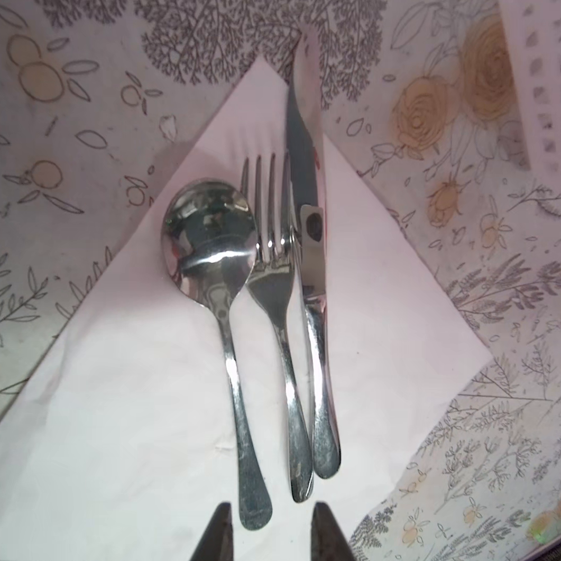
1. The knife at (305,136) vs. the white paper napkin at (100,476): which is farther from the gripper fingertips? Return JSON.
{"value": "knife"}
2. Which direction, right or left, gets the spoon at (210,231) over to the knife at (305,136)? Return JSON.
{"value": "right"}
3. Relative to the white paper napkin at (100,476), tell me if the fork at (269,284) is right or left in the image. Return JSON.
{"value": "right"}
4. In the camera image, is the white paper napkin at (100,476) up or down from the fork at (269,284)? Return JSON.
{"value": "down"}
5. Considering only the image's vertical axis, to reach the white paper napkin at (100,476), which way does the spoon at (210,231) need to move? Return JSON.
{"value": "down"}
